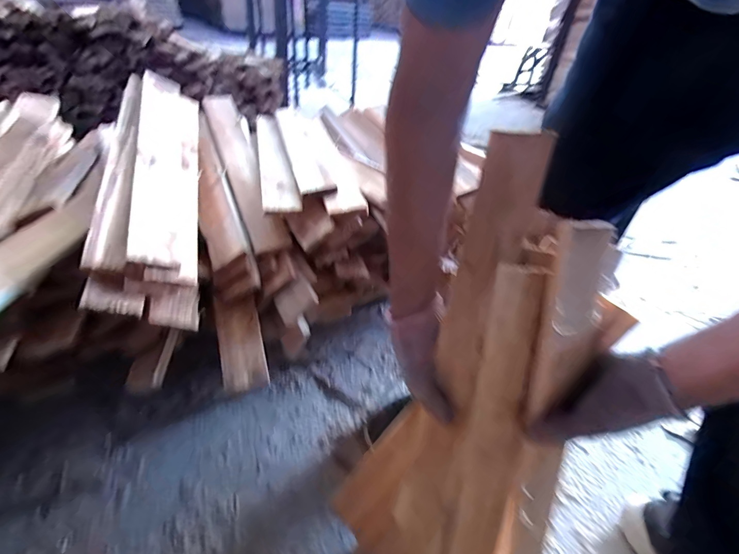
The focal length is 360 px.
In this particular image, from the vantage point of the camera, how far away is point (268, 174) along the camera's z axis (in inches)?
26.31

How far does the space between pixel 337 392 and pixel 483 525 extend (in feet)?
1.31

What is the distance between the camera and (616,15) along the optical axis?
383 millimetres

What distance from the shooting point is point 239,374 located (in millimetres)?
519

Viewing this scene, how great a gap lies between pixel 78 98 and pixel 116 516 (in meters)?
1.40

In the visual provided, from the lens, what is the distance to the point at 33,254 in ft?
1.35

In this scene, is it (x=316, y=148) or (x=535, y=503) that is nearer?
(x=535, y=503)

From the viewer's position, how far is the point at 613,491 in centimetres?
66.1

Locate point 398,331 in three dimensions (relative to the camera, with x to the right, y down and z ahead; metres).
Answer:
(0.033, 0.063, 0.409)

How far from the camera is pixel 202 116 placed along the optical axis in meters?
0.79

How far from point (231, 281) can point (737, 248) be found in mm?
1705

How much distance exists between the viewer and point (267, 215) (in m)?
0.57

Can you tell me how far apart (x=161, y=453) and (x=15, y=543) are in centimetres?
19.4

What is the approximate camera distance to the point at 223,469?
61.4 centimetres

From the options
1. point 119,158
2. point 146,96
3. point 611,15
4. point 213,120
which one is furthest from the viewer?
point 213,120

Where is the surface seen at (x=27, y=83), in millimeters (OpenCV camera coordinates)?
(-1090, -615, 1138)

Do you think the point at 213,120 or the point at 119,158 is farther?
the point at 213,120

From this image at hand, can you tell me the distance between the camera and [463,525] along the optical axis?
43.6 centimetres

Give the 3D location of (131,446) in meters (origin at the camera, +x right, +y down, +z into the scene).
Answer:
(-0.413, 0.296, 0.621)

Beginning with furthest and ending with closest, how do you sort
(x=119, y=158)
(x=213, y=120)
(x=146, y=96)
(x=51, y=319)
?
(x=213, y=120) → (x=146, y=96) → (x=119, y=158) → (x=51, y=319)

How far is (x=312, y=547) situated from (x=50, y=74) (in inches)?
62.10

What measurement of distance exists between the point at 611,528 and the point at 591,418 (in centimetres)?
41.1

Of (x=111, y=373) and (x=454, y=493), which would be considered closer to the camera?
(x=454, y=493)
